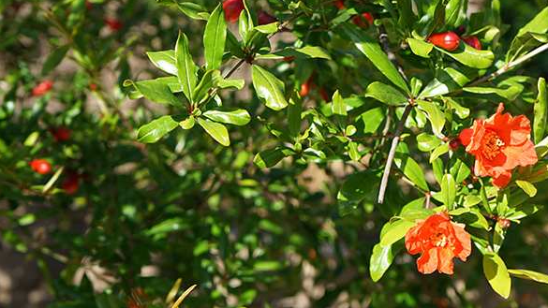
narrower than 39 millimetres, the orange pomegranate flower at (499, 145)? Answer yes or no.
no

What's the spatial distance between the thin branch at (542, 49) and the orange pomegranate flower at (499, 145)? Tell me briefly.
111 millimetres or so.

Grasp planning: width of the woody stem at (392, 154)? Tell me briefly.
5 millimetres

